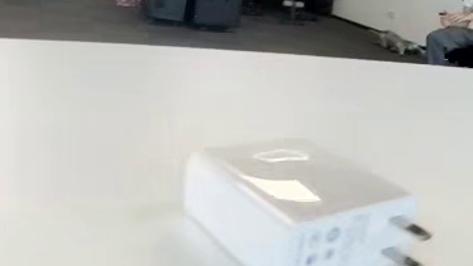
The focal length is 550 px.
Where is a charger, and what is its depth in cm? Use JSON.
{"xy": [294, 218], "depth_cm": 16.0}
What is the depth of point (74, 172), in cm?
22.4
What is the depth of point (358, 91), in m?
0.464
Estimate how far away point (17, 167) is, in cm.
21.6
